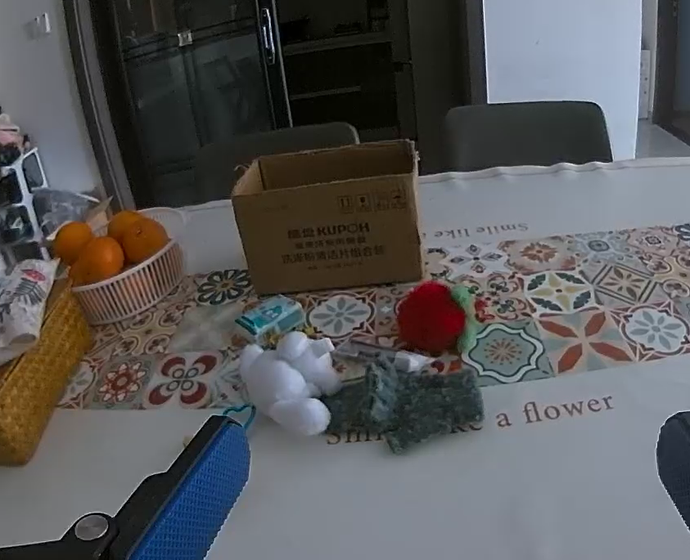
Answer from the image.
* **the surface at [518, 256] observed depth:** 66 cm
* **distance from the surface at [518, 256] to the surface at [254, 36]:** 145 cm
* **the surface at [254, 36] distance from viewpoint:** 168 cm
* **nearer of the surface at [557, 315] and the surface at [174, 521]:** The surface at [174, 521]
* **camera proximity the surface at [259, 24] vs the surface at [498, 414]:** The surface at [498, 414]
